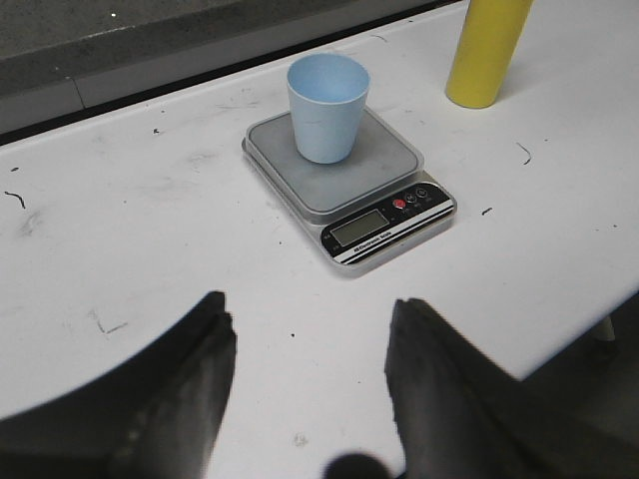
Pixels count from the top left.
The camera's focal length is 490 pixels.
the cup located at x=329, y=84 longest visible dimension (centimetres)	10.1
